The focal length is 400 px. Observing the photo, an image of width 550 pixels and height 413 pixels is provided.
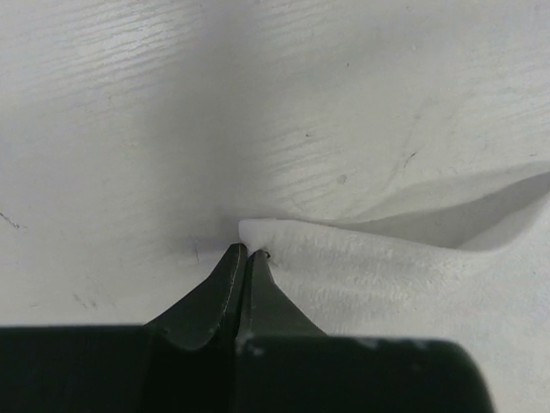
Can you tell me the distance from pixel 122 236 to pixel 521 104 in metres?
0.152

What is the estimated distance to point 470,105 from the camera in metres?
0.141

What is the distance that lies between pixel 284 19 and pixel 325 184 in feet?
0.189

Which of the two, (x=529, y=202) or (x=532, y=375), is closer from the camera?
(x=529, y=202)

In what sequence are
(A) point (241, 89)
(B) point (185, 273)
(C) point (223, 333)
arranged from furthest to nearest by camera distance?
(B) point (185, 273) → (A) point (241, 89) → (C) point (223, 333)

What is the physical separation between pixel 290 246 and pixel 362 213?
0.031m

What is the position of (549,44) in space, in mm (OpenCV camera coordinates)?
(92, -54, 136)

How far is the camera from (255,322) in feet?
0.259

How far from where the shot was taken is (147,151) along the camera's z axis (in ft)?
0.439

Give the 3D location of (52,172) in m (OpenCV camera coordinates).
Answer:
(-0.076, -0.012, 0.132)

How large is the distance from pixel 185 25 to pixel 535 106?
12.5 cm

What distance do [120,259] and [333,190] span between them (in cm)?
8.5

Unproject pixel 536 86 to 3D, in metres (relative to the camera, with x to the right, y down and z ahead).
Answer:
(0.091, -0.042, 0.141)

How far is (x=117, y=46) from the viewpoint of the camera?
118 mm

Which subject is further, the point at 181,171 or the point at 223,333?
the point at 181,171

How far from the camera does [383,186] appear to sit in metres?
0.151

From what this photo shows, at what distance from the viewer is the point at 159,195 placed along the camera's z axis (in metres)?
0.141

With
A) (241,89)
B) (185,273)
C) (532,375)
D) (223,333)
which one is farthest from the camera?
(532,375)

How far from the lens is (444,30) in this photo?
12.9cm

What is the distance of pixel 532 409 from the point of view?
0.225 metres

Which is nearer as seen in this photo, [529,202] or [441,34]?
[441,34]

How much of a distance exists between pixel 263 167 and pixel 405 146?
52 mm

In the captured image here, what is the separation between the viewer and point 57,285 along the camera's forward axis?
0.498 ft
